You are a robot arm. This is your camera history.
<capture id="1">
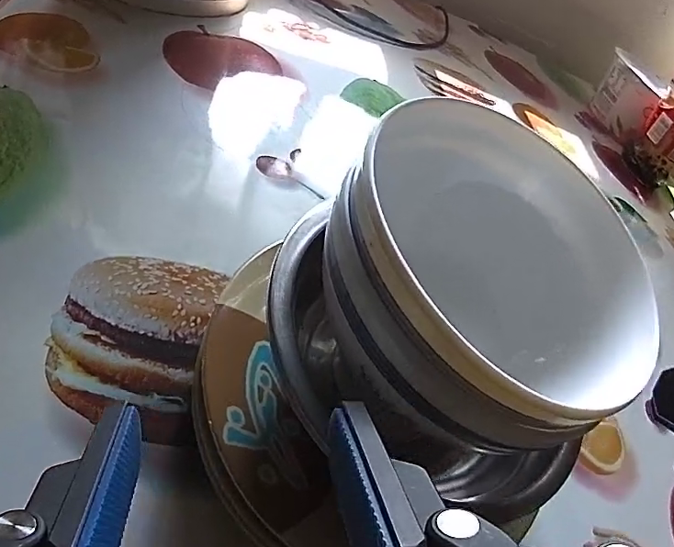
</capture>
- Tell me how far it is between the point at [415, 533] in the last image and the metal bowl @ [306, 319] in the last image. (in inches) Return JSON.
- {"estimate_in": 3.8}
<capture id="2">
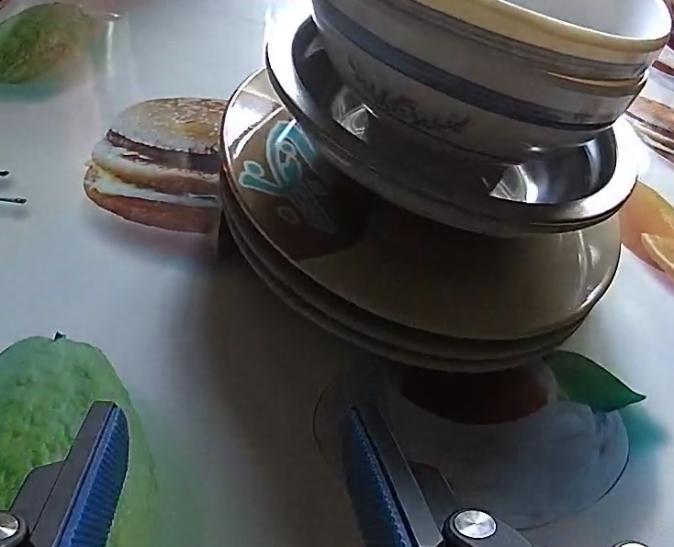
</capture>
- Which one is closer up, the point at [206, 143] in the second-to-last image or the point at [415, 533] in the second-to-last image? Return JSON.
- {"estimate": "point at [415, 533] in the second-to-last image"}
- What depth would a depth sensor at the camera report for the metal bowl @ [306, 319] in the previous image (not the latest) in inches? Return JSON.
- {"estimate_in": 6.5}
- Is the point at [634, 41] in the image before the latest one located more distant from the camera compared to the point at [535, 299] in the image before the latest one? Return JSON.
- {"estimate": true}
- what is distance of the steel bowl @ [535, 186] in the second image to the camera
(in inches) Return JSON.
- {"estimate_in": 6.5}
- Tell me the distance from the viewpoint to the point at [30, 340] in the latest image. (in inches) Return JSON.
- {"estimate_in": 6.0}
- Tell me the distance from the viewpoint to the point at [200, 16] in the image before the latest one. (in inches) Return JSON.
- {"estimate_in": 15.2}
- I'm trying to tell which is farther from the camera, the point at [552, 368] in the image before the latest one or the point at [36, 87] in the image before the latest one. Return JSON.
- {"estimate": "point at [36, 87] in the image before the latest one"}
